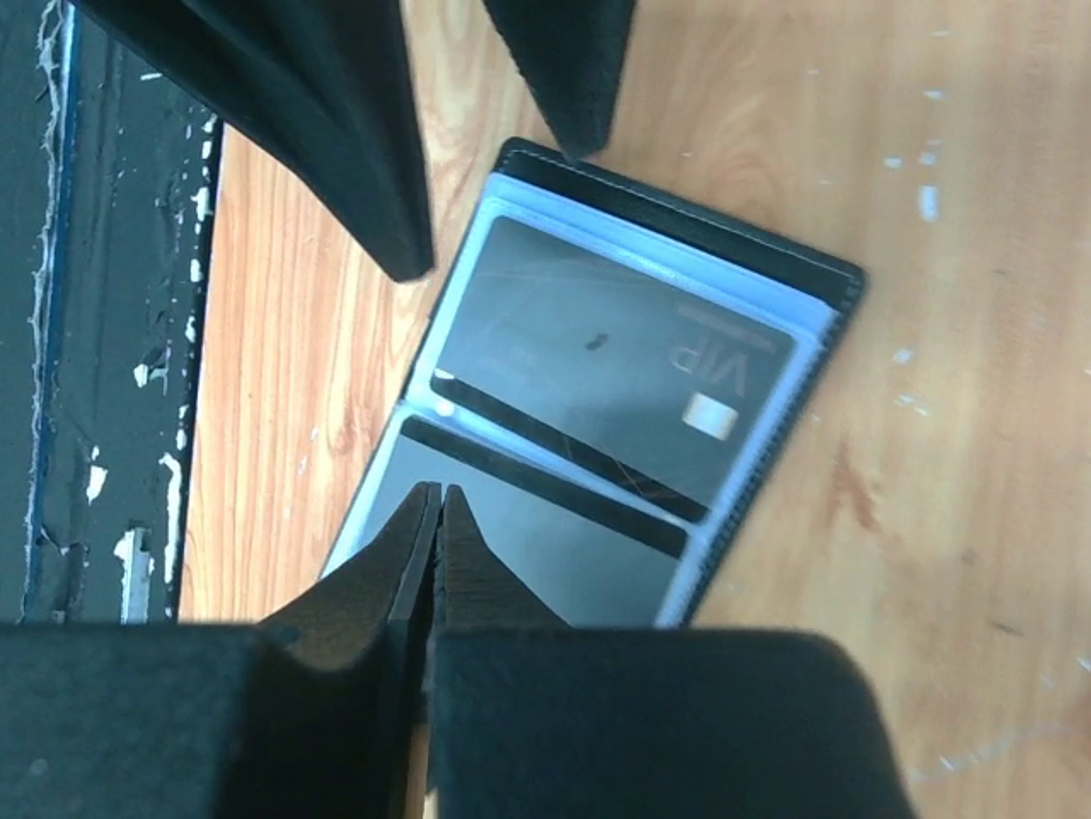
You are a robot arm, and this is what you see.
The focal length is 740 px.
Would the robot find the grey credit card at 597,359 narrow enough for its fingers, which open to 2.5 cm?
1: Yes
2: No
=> 2
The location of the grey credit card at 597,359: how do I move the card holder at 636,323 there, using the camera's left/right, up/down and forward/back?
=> Left: 0.9 cm, down: 0.9 cm, forward: 0.4 cm
